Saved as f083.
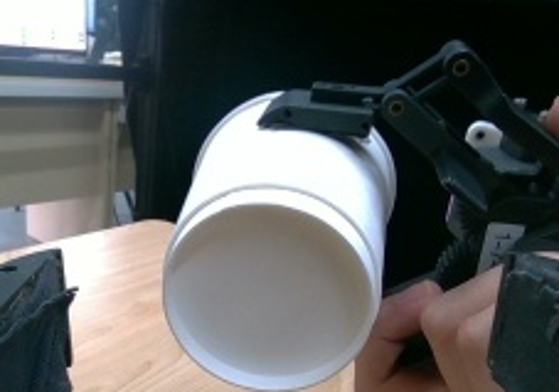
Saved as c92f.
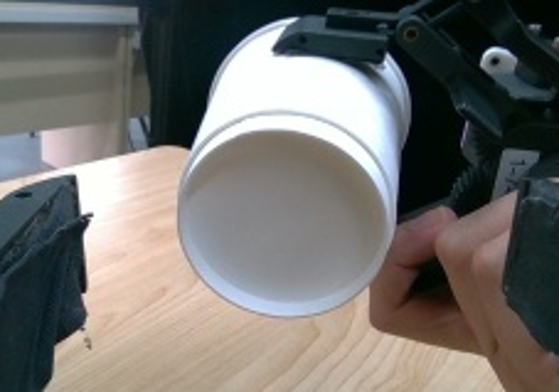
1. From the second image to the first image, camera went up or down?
up
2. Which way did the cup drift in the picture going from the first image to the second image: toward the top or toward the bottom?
toward the top
